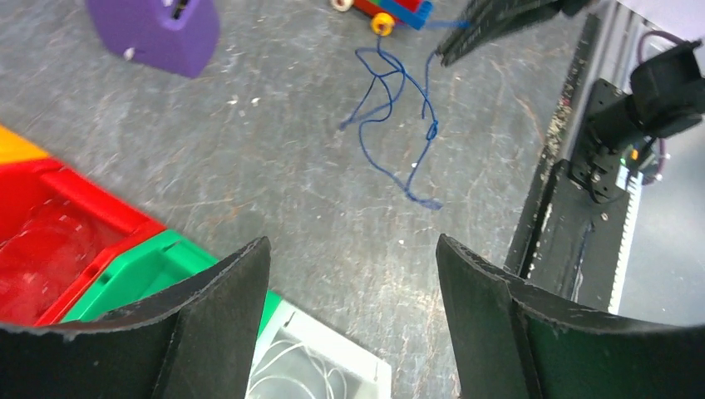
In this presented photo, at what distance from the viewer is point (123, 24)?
0.353 m

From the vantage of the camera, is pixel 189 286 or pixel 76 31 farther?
pixel 76 31

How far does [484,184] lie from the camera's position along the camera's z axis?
458mm

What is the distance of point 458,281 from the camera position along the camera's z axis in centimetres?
11.9

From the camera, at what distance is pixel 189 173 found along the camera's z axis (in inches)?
14.67

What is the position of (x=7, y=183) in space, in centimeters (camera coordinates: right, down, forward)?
(-27.9, -1.3, 28.2)

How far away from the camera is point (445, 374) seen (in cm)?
37.2

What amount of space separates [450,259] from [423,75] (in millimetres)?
411

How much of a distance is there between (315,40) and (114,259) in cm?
34.5

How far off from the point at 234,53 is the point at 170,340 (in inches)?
16.84

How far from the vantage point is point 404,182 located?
43.0 centimetres

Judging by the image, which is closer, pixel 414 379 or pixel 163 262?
pixel 163 262

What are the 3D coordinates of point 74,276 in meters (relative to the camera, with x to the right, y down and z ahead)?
(-0.252, 0.068, 0.314)

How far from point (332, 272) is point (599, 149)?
421mm

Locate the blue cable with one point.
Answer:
(431, 130)

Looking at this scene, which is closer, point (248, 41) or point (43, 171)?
point (43, 171)

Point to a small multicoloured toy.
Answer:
(391, 13)

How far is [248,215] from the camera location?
1.227 feet

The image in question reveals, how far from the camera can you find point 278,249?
0.371m
